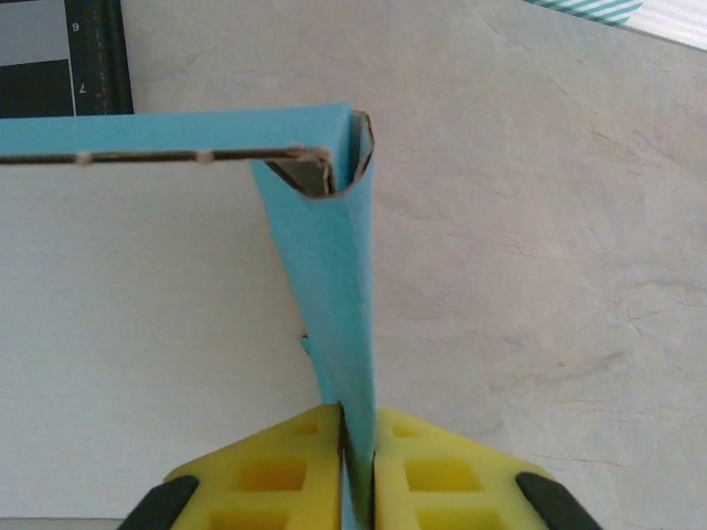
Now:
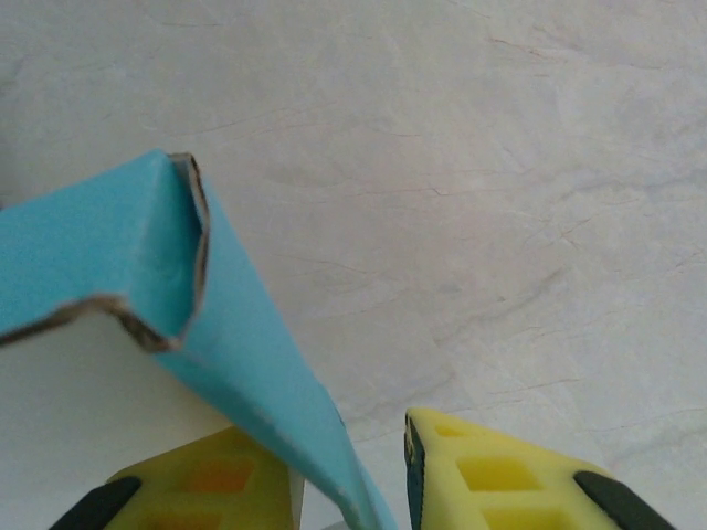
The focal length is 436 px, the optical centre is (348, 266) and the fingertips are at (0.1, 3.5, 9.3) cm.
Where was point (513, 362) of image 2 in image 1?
[560, 429]
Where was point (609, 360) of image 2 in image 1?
[657, 455]
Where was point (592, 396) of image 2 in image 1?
[634, 488]
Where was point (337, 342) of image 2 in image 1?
[399, 363]
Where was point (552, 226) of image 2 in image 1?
[621, 309]
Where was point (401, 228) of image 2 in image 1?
[481, 274]
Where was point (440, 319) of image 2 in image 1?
[499, 367]
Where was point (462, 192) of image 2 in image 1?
[542, 257]
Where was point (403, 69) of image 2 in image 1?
[512, 137]
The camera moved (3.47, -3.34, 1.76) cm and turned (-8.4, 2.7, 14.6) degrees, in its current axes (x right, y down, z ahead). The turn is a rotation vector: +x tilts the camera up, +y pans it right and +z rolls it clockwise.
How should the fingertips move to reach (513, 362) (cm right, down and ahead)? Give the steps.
In image 1: (560, 429)
Lens distortion: small
With the camera's turn undone = (560, 429) rotated by (8.4, -2.7, -14.6) degrees = (553, 305)
Parallax in y = 305 − 362 = -57 px
Pixels from centre = 305 − 266 = 39 px
Depth = (focal length × move down − pixels from centre × move ahead) ÷ parallax = (436 × (-3.34) − 39 × 1.76) ÷ (-57) = (-1456.24 − 68.64) ÷ (-57) = -1524.88 ÷ (-57) = 26.8 cm
Right of the camera = (x − centre x) × depth ÷ focal length = (513 − 348) × 26.8 ÷ 436 = 10.1 cm
Down from the camera = (y − centre y) × depth ÷ focal length = (362 − 266) × 26.8 ÷ 436 = 5.9 cm
Offset = (right, down, depth) − fingertips = (10.1, 5.9, 26.8) − (0.1, 3.5, 9.3) = (10.0, 2.4, 17.5) cm
Between the fingers? no
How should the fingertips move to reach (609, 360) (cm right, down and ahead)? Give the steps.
In image 1: (657, 455)
Lens distortion: small
With the camera's turn undone = (657, 455) rotated by (8.4, -2.7, -14.6) degrees = (644, 305)
Parallax in y = 305 − 360 = -55 px
Pixels from centre = 305 − 266 = 39 px
Depth = (focal length × move down − pixels from centre × move ahead) ÷ parallax = (436 × (-3.34) − 39 × 1.76) ÷ (-55) = (-1456.24 − 68.64) ÷ (-55) = -1524.88 ÷ (-55) = 27.7 cm
Right of the camera ≈ 16.7 cm
Down from the camera ≈ 6.1 cm
Offset = (right, down, depth) − fingertips = (16.7, 6.1, 27.7) − (0.1, 3.5, 9.3) = (16.6, 2.6, 18.4) cm
Between the fingers? no
